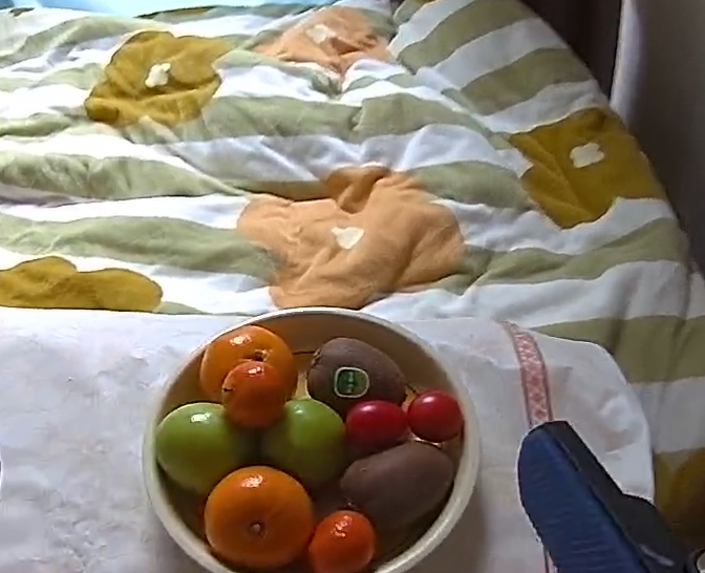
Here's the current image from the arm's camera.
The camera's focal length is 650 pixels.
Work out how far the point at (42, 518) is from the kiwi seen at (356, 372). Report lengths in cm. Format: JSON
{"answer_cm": 22.1}

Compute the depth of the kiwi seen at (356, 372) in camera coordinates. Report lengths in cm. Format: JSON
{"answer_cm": 38.7}

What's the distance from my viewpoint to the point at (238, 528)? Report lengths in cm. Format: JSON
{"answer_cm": 31.2}

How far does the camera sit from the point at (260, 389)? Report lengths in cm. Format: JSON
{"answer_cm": 34.9}

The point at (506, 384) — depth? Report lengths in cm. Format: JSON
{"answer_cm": 43.3}

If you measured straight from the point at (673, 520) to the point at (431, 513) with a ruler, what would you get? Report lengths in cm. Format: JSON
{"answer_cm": 36.3}

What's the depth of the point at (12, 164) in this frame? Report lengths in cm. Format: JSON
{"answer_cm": 87.2}

